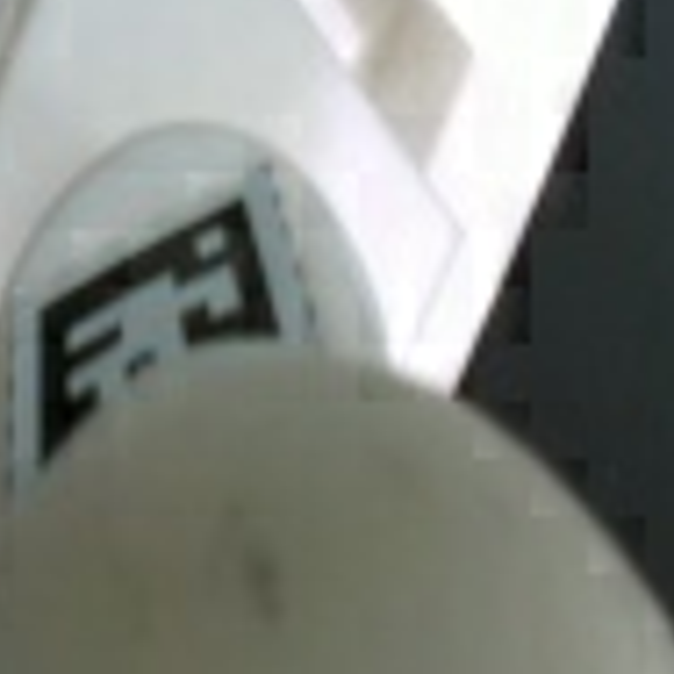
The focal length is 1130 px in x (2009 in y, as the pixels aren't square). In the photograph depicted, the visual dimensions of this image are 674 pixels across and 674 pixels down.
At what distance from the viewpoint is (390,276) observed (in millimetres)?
142

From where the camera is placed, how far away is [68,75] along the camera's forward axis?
0.389 ft

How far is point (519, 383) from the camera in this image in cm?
23.8

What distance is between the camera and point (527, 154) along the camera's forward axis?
7.47 inches

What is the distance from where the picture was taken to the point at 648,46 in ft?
0.763

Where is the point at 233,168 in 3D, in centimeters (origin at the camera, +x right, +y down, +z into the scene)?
(-1.1, -1.0, 12.3)

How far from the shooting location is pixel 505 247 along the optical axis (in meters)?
0.193

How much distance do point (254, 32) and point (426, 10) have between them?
6.1cm

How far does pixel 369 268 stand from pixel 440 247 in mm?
10

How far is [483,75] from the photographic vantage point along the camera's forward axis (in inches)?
7.18

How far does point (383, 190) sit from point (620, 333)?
0.394 feet

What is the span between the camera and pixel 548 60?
0.187 m

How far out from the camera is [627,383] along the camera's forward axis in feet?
0.822

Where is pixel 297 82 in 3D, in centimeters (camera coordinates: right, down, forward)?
(-0.5, -1.7, 13.1)

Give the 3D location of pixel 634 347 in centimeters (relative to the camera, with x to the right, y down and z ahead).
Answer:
(6.2, 0.1, 24.9)

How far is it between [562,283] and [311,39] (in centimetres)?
11.7
